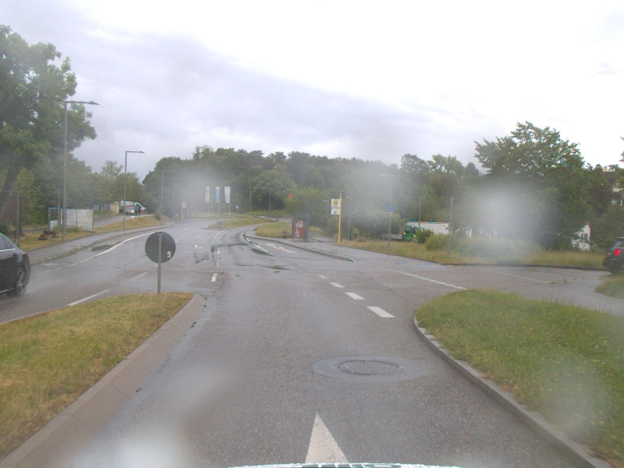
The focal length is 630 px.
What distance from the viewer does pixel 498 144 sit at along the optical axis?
139ft

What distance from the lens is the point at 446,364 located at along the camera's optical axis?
7222 mm

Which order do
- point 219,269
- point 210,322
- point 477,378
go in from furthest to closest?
1. point 219,269
2. point 210,322
3. point 477,378

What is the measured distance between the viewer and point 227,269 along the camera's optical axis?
2368cm

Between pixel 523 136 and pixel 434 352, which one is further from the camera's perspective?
pixel 523 136

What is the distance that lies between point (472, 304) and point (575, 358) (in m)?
5.15

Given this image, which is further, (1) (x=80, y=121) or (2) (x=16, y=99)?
(1) (x=80, y=121)

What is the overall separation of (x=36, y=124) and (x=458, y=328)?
35.3 meters

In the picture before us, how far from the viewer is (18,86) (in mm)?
34259

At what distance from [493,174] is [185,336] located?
34.8 m

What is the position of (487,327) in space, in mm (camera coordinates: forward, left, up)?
(8614, -2405, -1222)

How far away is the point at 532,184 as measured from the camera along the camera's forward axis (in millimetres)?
39757

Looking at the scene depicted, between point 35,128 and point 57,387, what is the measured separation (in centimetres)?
3668

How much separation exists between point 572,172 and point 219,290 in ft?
105

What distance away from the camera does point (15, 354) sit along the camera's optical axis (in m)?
6.55

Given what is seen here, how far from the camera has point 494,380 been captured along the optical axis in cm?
619

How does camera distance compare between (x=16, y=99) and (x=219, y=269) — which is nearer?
(x=219, y=269)

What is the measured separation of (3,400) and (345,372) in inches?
132

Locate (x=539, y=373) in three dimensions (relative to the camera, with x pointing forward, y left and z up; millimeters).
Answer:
(5866, -2123, -1241)

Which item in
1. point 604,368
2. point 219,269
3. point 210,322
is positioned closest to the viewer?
point 604,368

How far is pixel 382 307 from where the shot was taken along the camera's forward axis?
12599 mm

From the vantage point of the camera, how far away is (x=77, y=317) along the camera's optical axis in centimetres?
960

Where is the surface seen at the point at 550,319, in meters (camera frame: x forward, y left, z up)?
(9.03, -3.44, -1.18)
